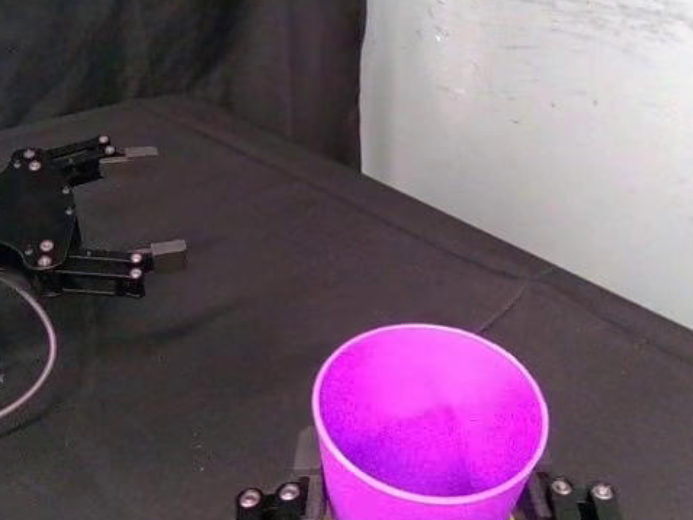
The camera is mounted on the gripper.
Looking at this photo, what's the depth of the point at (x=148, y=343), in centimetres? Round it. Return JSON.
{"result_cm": 38}

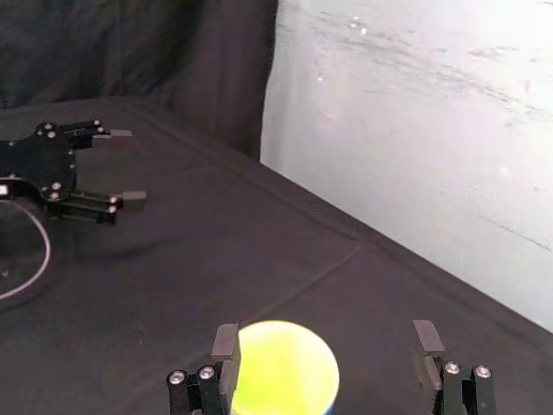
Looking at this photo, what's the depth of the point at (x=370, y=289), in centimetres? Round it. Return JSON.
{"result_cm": 43}

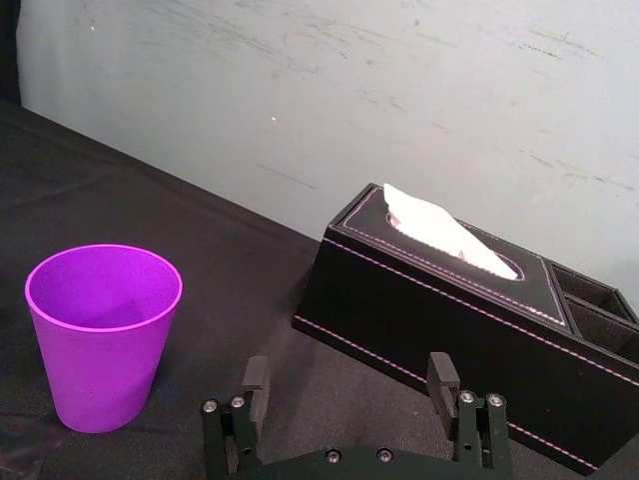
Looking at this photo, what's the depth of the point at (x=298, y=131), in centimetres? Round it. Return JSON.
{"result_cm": 67}

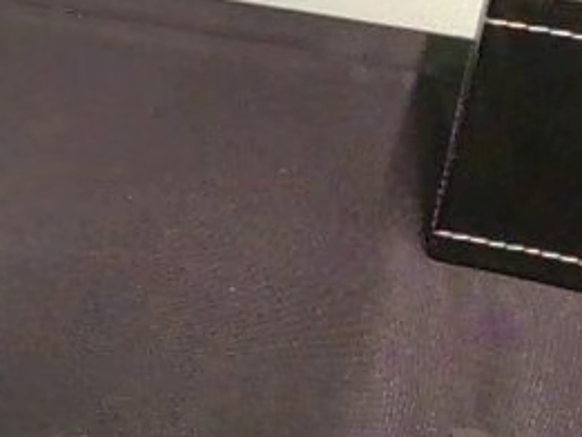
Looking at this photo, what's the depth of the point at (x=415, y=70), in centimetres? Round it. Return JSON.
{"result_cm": 37}

